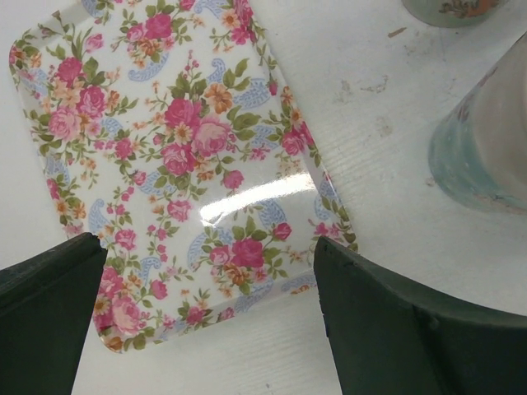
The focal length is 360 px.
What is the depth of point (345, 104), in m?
0.26
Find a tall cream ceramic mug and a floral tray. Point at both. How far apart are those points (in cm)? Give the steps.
Tall cream ceramic mug: at (499, 146), depth ≈ 13.4 cm
Floral tray: at (171, 136), depth ≈ 29.1 cm
Gap in the image plane ≈ 14.8 cm
Depth gap = 29.1 − 13.4 = 15.7 cm
Straight-line distance = √(gap in the image plane² + depth gap²) = √(14.8² + 15.7²) = 21.6 cm
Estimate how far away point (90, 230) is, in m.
0.31
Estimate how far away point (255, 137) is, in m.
0.27
